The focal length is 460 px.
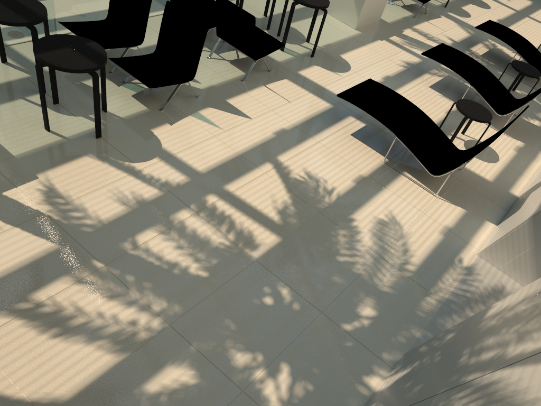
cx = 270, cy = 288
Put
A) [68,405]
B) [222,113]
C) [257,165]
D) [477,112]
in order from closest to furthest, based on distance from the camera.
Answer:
[68,405] → [257,165] → [222,113] → [477,112]

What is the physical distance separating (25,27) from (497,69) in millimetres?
8523

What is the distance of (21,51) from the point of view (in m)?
5.72

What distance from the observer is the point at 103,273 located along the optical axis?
13.0ft

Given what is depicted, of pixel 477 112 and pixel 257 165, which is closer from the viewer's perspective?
pixel 257 165

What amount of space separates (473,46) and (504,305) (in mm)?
8947

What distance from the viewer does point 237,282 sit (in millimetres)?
4270

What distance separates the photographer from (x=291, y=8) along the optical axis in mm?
6992

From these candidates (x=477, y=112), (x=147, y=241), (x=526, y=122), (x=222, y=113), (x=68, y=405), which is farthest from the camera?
(x=526, y=122)

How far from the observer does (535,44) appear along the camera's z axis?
36.0 feet

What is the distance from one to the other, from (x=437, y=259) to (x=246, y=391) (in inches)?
111

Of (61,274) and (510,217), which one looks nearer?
(61,274)

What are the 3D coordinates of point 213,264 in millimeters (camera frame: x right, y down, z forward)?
(-540, -232, 4335)

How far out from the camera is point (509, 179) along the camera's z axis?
668 cm

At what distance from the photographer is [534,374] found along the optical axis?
207 cm

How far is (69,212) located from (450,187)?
15.5 ft

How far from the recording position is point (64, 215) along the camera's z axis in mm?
4264

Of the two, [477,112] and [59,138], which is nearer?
[59,138]

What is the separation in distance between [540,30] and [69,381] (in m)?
13.9

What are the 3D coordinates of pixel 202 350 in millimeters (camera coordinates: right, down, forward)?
(-552, 499, 3745)

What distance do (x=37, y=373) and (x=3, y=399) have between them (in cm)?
27

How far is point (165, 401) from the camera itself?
3407 millimetres

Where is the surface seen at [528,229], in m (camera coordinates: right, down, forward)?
(2.73, -0.63, 4.88)
